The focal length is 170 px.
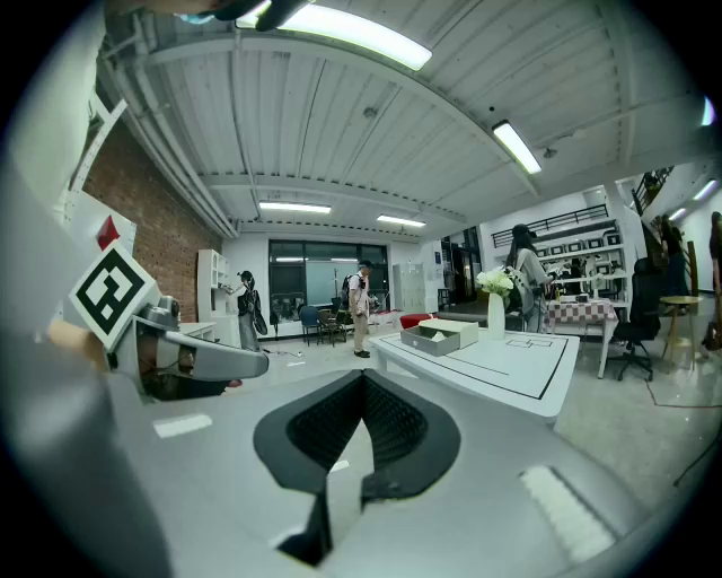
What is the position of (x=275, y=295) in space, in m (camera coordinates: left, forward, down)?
(2.203, 3.981, 0.199)

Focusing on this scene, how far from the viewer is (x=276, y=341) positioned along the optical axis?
3.600 metres

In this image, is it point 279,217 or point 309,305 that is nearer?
point 279,217

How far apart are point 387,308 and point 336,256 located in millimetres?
2052

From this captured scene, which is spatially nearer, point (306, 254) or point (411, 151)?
point (411, 151)

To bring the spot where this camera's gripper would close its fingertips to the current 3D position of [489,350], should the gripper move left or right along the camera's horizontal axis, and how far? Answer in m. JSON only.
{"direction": "right", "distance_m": 0.469}

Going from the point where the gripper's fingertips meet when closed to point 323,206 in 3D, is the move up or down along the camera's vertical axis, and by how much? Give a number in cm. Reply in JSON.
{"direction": "up", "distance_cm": 141.1}

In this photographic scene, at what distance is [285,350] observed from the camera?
300.0 centimetres

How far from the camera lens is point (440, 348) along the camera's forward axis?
0.550m

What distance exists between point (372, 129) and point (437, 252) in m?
4.018

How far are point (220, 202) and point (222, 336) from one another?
2489 mm

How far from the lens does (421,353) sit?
59.0 cm

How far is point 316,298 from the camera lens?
4.333m

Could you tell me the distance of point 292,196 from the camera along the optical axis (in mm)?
2784

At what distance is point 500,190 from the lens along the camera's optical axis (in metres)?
2.425

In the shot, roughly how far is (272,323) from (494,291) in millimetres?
4224

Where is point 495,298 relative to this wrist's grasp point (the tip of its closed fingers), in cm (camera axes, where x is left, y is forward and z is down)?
(-57.6, 51.8, -0.4)

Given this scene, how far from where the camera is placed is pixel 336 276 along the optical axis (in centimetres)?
458.4

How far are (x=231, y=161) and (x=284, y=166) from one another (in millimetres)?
760

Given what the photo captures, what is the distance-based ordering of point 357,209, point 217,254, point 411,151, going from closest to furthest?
point 411,151, point 217,254, point 357,209

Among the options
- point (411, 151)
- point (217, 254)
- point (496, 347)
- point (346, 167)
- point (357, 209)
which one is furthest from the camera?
point (357, 209)

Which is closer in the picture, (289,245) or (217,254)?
(217,254)

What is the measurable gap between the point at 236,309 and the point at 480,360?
4.032 m

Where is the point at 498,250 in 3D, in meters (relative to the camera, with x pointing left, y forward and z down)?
(-3.602, 3.813, -0.999)

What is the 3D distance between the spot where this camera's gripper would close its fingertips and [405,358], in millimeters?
522

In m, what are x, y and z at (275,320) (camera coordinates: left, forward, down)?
(2.110, 3.779, 0.788)

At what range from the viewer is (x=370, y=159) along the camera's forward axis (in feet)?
6.676
